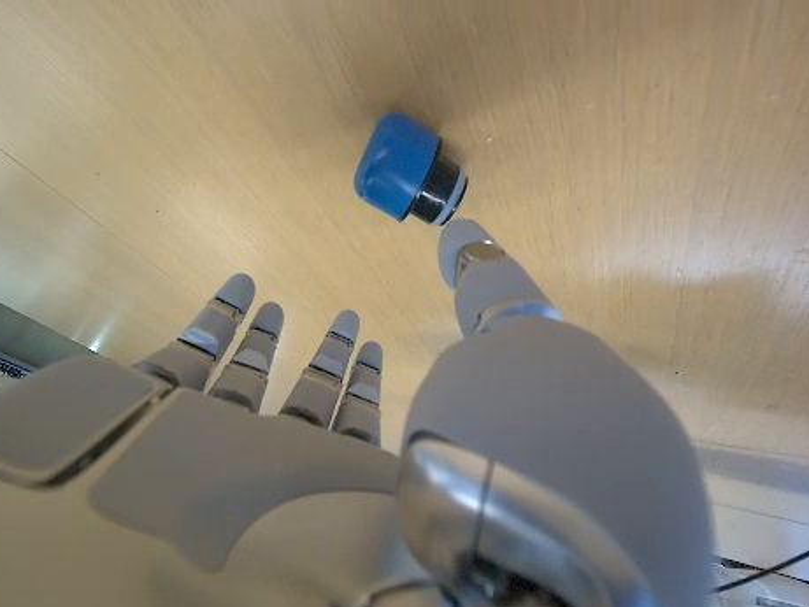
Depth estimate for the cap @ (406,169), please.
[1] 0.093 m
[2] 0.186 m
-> 2
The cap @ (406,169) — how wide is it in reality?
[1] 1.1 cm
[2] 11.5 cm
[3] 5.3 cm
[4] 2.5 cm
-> 3
